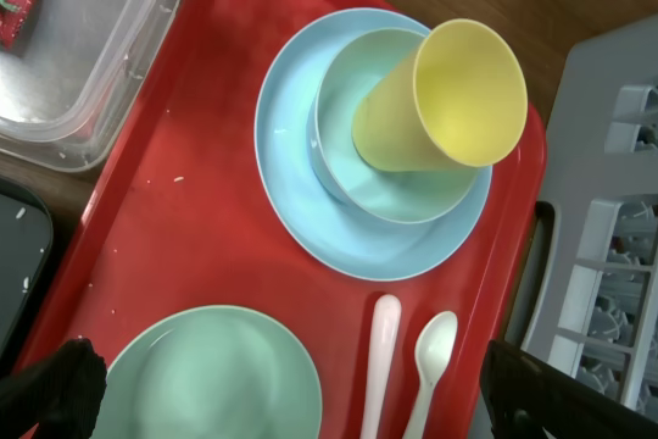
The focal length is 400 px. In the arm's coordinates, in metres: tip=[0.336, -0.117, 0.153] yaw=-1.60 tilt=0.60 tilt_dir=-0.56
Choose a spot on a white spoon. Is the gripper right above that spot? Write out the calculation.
White spoon: pixel (440, 331)
Where the gripper would land: (206, 286)
Offset right in the image ~ 0.172 m
Offset up in the image ~ -0.037 m
Image right, in the arm's axes = (cos(yaw), sin(yaw)) = (cos(-1.60), sin(-1.60)) = (-0.029, -1.000)
Image up, in the arm's axes = (-sin(yaw), cos(yaw)) = (1.000, -0.029)
Move = offset right * image right + offset up * image up = 0.172 * (-0.029, -1.000) + (-0.037) * (1.000, -0.029) = (-0.042, -0.171) m
Goal = tip + move = (0.336, -0.117) + (-0.042, -0.171) = (0.294, -0.288) m
Length of the move = sqrt((-0.042)**2 + (-0.171)**2) = 0.176 m
Lined up (within 0.02 m)? 0.176 >= 0.02, so no
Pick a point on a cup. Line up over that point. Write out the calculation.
Cup: pixel (410, 138)
Where the gripper would land: (206, 286)
Offset right in the image ~ 0.094 m
Offset up in the image ~ 0.083 m
Image right, in the arm's axes = (cos(yaw), sin(yaw)) = (cos(-1.60), sin(-1.60)) = (-0.029, -1.000)
Image up, in the arm's axes = (-sin(yaw), cos(yaw)) = (1.000, -0.029)
Move = offset right * image right + offset up * image up = 0.094 * (-0.029, -1.000) + 0.083 * (1.000, -0.029) = (0.080, -0.096) m
Goal = tip + move = (0.336, -0.117) + (0.080, -0.096) = (0.416, -0.213) m
Length of the move = sqrt(0.080**2 + (-0.096)**2) = 0.125 m
Lined up before moving (within 0.02 m)? 0.125 >= 0.02, so no
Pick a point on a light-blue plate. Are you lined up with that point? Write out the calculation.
Light-blue plate: pixel (374, 249)
Where the gripper would land: (206, 286)
Offset right in the image ~ 0.116 m
Offset up in the image ~ 0.023 m
Image right, in the arm's axes = (cos(yaw), sin(yaw)) = (cos(-1.60), sin(-1.60)) = (-0.029, -1.000)
Image up, in the arm's axes = (-sin(yaw), cos(yaw)) = (1.000, -0.029)
Move = offset right * image right + offset up * image up = 0.116 * (-0.029, -1.000) + 0.023 * (1.000, -0.029) = (0.020, -0.117) m
Goal = tip + move = (0.336, -0.117) + (0.020, -0.117) = (0.356, -0.234) m
Length of the move = sqrt(0.020**2 + (-0.117)**2) = 0.119 m
Lined up (within 0.02 m)? 0.119 >= 0.02, so no
